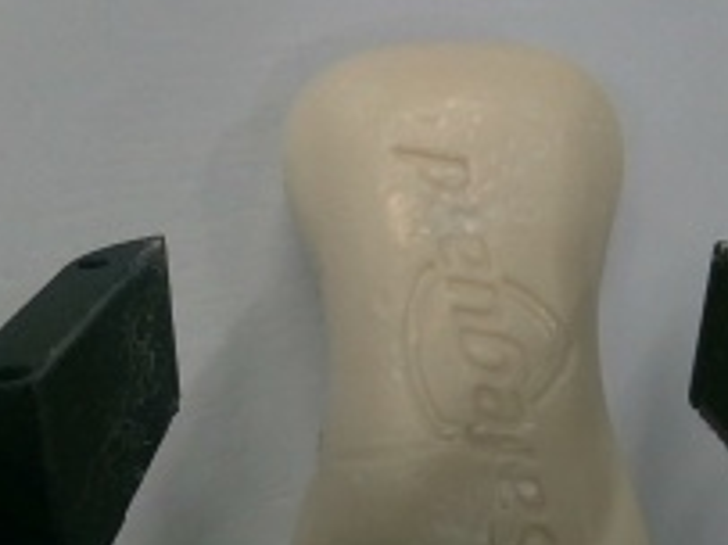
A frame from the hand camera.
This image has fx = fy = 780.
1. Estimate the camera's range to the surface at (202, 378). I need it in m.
0.133
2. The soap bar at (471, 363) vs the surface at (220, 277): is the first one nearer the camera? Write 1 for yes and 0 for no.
1
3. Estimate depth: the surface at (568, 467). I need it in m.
0.101
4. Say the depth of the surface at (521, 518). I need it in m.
0.099
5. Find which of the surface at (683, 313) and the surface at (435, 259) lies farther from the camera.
surface at (683, 313)
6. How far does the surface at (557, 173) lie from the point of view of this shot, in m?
0.107
